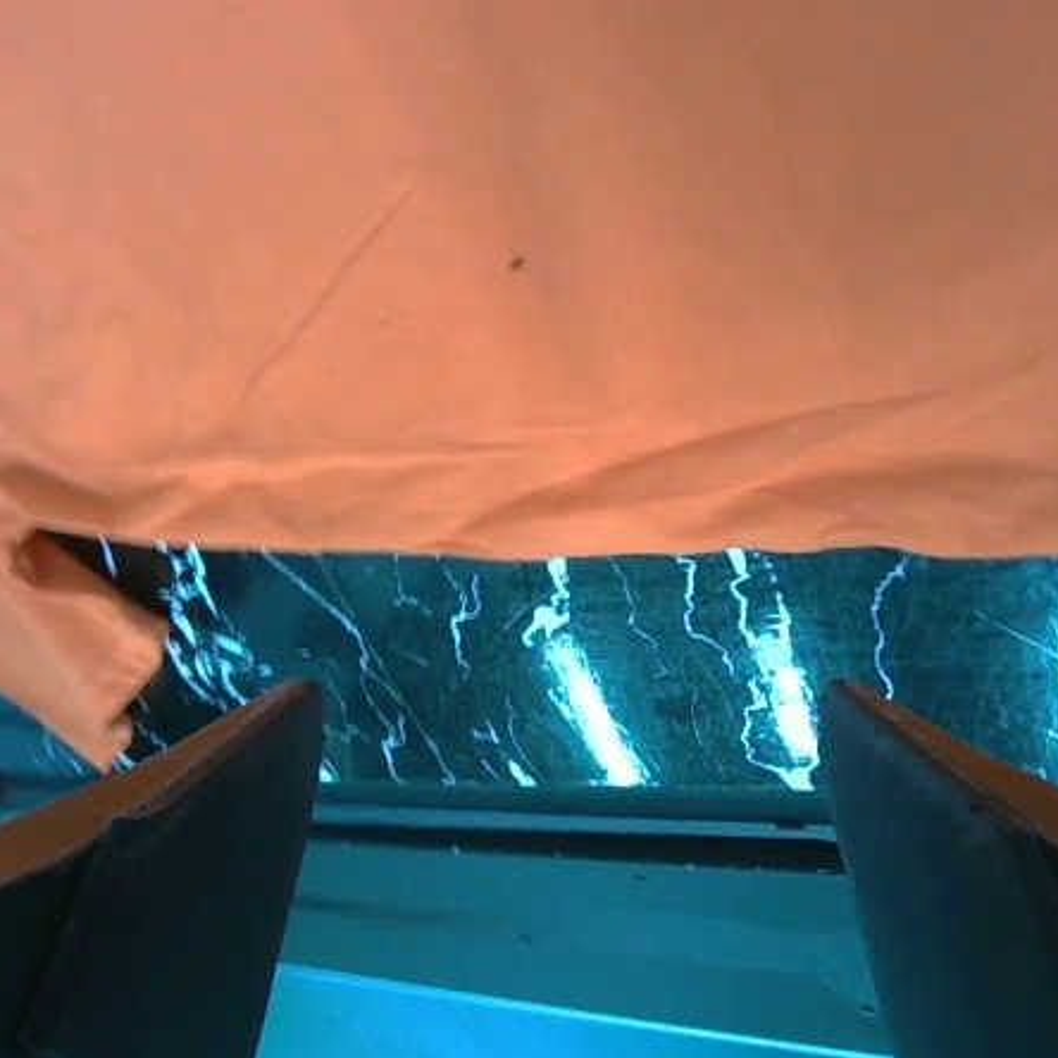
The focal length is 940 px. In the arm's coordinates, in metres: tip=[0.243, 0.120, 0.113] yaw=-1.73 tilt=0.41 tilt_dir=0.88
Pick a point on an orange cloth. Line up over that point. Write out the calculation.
Orange cloth: at (413, 275)
Spot straight below the gripper: (722, 412)
Error right in the image ≈ -0.079 m
Error up in the image ≈ 0.025 m
Image right, in the arm's axes = (cos(yaw), sin(yaw)) = (cos(-1.73), sin(-1.73)) = (-0.159, -0.987)
Image up, in the arm's axes = (-sin(yaw), cos(yaw)) = (0.987, -0.159)
Move = error right · image right + error up · image up = -0.079 · (-0.159, -0.987) + 0.025 · (0.987, -0.159) = (0.037, 0.074) m
New position = tip + move = (0.243, 0.120) + (0.037, 0.074) = (0.280, 0.194) m
Length of the move = √(0.037² + 0.074²) = 0.083 m
Lined up already (within 0.02 m)? 0.083 ≥ 0.02, so no
